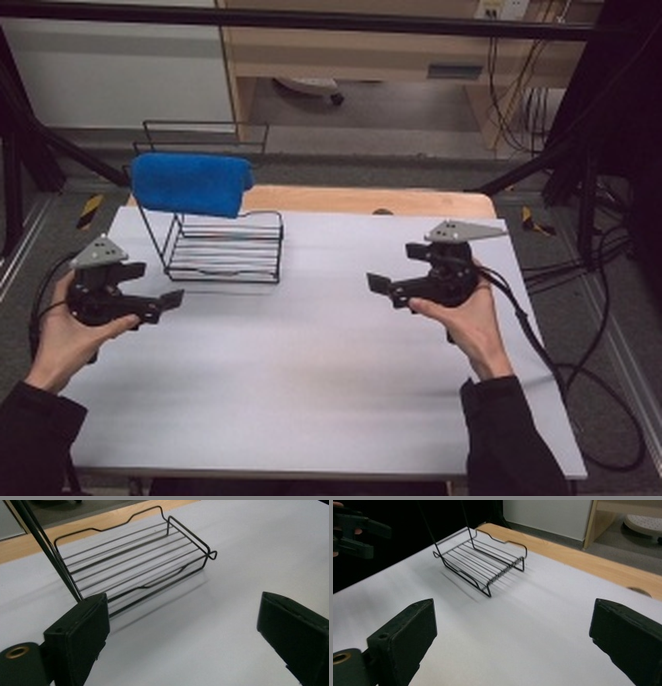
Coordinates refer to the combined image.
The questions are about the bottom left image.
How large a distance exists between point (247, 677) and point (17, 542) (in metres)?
0.456

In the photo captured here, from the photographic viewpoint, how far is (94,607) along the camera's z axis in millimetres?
78

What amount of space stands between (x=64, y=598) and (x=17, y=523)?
1221 mm

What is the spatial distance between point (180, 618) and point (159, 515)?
10.29 inches

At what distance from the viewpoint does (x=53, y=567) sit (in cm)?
29.5

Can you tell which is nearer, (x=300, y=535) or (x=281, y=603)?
(x=281, y=603)

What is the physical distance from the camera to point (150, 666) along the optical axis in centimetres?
21.4

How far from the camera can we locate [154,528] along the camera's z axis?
37.5 centimetres

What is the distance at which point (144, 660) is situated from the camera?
21.8 cm

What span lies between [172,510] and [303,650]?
16.50 inches

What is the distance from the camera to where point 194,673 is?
213 mm

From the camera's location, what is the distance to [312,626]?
0.207 feet

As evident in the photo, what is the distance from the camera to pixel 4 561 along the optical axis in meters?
0.322

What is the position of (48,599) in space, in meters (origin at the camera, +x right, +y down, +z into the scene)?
(-0.167, 0.010, 0.260)

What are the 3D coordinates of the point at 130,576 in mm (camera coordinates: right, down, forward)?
(-55, -26, 294)

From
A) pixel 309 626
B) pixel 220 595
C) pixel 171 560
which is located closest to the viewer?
pixel 309 626

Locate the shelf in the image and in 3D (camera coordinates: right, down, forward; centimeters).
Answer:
(134, 562), at (-5.3, -5.4, 31.4)
